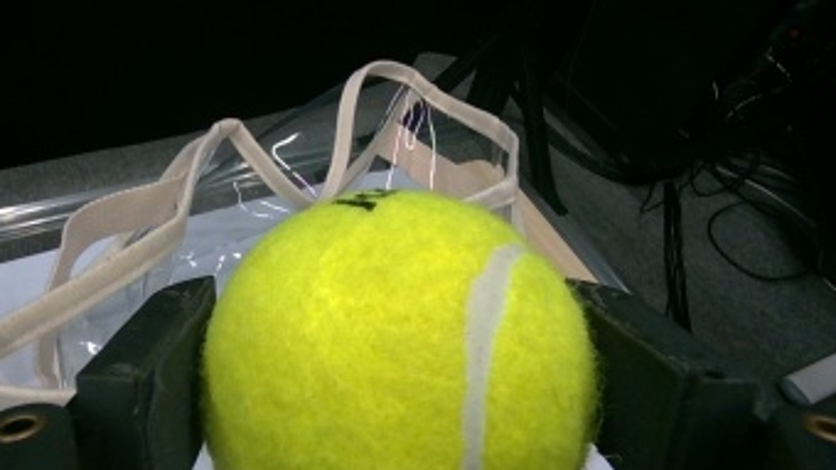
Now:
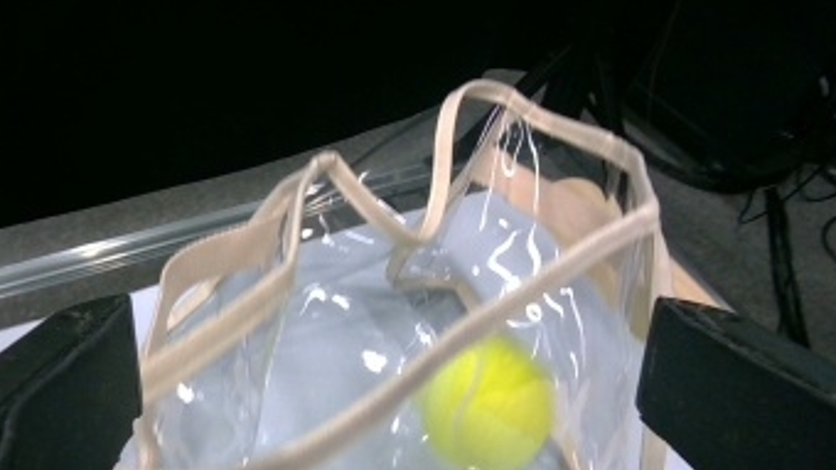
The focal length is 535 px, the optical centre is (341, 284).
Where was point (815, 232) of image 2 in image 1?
[702, 223]
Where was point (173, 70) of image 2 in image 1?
[98, 28]
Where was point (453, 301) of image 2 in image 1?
hidden
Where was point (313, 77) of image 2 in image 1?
[246, 47]
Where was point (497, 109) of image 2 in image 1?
[402, 89]
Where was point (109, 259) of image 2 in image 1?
[26, 225]
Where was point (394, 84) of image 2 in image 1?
[328, 60]
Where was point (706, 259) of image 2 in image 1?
[610, 244]
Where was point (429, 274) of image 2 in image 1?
hidden
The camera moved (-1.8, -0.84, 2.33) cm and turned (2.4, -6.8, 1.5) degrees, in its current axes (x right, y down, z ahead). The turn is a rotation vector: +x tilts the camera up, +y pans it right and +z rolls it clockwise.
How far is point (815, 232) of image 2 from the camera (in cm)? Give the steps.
Match in image 1: (702, 223)
Lens distortion: small
Without the rotation = (702, 223) rotated by (-2.4, 6.8, -1.5) degrees = (799, 230)
Disparity in x = 799 - 815 = -16 px
Pixels from centre = 799 - 341 = 458 px
Depth = (focal length * move right - pixels from centre * move ahead) / disparity = (535 * (-1.8) - 458 * 2.33) / (-16) = (-963 - 1067.14) / (-16) = -2030.14 / (-16) = 126.9 cm
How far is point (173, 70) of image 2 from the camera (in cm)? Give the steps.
Match in image 1: (98, 28)
Lens distortion: small
Without the rotation = (98, 28) rotated by (-2.4, 6.8, -1.5) degrees = (169, 71)
Disparity in x = 169 - 173 = -4 px, too small to triangulate
Estimated depth: about 102.0 cm
